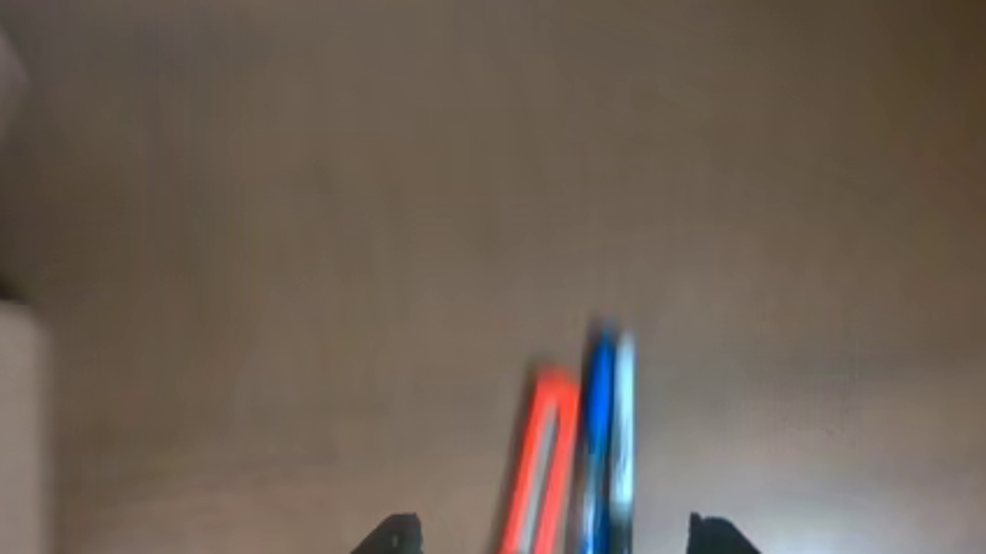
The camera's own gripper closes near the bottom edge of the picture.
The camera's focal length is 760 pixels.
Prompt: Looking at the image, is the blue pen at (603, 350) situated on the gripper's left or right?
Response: The answer is right.

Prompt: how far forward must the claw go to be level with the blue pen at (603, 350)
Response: 0.269 m from the fingertips.

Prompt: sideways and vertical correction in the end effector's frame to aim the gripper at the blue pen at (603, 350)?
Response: It's 0.022 m to the right and 0.128 m down in the gripper's frame.

